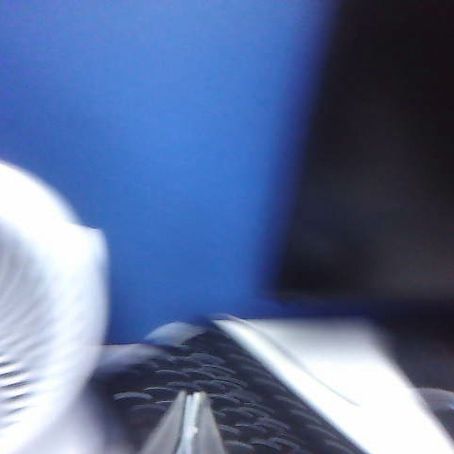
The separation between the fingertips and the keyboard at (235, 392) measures 0.324m.
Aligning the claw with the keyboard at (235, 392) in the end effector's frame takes 0.009m right and 0.247m down.
